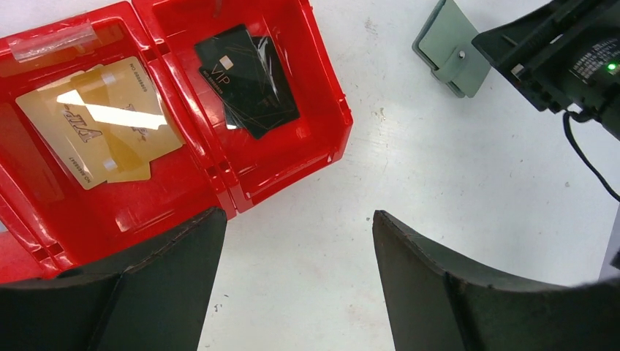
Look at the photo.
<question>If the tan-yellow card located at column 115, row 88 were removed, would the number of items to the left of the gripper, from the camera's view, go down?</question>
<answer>yes</answer>
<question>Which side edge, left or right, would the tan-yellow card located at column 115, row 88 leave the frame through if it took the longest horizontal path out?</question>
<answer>right</answer>
